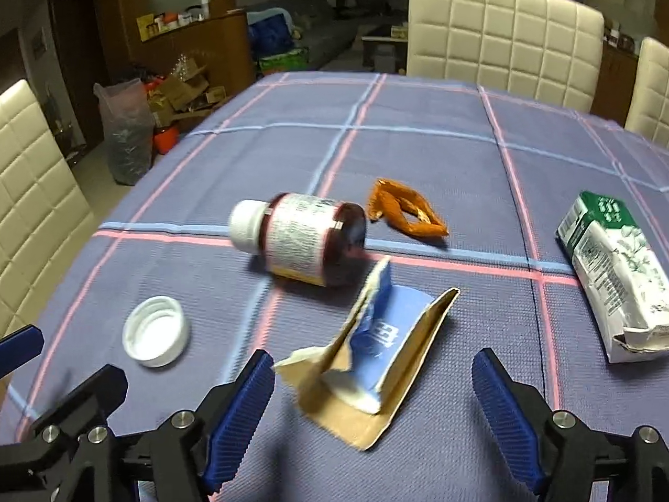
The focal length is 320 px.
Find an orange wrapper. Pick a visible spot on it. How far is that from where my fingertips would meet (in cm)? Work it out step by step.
Where the fingertips would meet: at (375, 364), depth ≈ 12.9 cm
Orange wrapper: at (408, 209), depth ≈ 20.9 cm
Forward = object depth - fingertip depth = 20.9 - 12.9 = 8.0 cm
Right of the fingertips ≈ 2.2 cm
Down from the fingertips ≈ -8.0 cm
Straight-line distance = √(forward² + right² + down²) = √(8.0² + 2.2² + (-8.0)²) = 11.5 cm
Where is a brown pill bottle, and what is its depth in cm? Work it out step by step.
Position in the image: (303, 239)
Opposite edges: (290, 279), (305, 194)
Span in the image = √((305 - 290)² + (279 - 194)²) = 86 px
True span ≈ 4.3 cm
Distance = focal length × true span / span in the image = 320 × 4.3 / 86 = 16.0 cm
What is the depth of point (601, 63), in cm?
42.3
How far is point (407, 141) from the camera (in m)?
0.28
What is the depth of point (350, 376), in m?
0.14
